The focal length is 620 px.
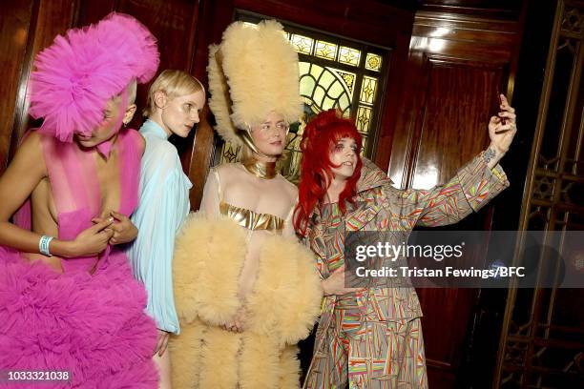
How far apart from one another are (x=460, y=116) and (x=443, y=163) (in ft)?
1.14

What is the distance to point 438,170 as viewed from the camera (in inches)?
171

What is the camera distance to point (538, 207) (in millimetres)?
3805

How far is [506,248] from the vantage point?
398cm

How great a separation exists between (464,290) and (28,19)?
3218 mm

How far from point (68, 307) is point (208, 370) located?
1.08 metres

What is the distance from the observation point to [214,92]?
3.46m

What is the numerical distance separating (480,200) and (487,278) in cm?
128

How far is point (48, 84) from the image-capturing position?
2.11m

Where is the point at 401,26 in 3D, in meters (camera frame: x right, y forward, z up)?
(0.77, 4.31, 1.18)

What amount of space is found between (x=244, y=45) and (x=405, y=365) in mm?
1815

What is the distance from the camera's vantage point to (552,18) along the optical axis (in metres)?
3.83

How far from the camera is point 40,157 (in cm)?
220

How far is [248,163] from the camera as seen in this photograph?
3.26m

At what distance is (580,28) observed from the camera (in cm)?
385

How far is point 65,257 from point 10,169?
37 cm

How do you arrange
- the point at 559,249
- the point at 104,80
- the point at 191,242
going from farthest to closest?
1. the point at 559,249
2. the point at 191,242
3. the point at 104,80

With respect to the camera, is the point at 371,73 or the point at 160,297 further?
the point at 371,73

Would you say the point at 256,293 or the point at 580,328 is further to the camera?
the point at 580,328

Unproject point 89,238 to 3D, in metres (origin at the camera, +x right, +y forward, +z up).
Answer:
(-0.74, 2.24, -0.16)

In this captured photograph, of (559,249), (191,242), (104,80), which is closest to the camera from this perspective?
(104,80)

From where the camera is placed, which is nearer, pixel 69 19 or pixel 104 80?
pixel 104 80

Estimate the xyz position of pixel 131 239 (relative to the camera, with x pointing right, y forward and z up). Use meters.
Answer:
(-0.64, 2.47, -0.18)
